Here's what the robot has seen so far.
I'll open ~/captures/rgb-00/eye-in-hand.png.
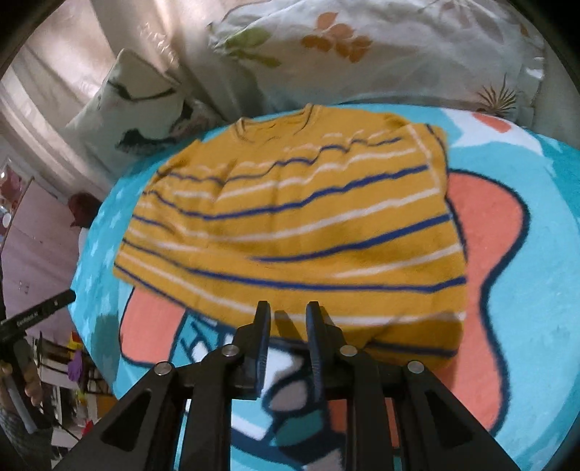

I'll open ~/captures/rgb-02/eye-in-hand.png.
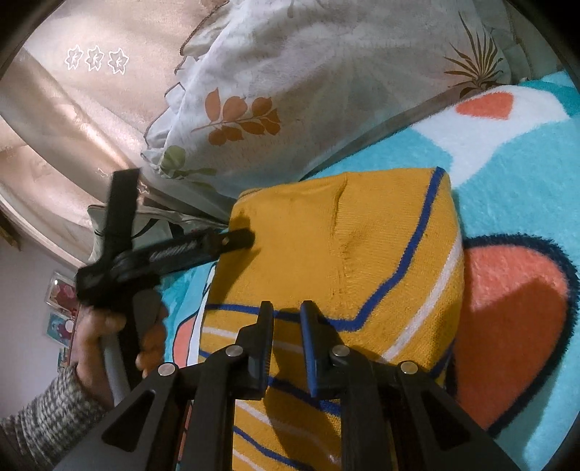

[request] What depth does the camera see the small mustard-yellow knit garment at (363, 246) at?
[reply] 11.0 centimeters from the camera.
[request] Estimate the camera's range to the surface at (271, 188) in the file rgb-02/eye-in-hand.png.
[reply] Around 21.7 centimeters.
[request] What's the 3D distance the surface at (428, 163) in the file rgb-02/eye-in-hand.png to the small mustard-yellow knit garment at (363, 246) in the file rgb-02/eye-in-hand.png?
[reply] Around 9.4 centimeters.
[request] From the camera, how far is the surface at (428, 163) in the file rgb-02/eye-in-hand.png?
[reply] Close to 13.2 centimeters.
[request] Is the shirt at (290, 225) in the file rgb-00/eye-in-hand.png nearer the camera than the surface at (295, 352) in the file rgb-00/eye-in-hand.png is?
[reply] no
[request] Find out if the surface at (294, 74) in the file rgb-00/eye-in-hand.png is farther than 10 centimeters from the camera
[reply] yes
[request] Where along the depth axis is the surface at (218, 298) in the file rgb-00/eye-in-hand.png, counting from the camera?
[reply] The depth is 18.8 centimeters.
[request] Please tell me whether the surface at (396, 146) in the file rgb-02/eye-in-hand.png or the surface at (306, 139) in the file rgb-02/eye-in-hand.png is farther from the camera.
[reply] The surface at (306, 139) in the file rgb-02/eye-in-hand.png.
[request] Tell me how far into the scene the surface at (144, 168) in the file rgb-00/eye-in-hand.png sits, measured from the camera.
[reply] It's 45.3 centimeters away.
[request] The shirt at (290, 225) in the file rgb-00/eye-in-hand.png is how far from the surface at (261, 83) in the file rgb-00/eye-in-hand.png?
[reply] Straight line: 26.5 centimeters.
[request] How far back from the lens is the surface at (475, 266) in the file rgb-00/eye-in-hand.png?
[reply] It's about 12.3 centimeters away.
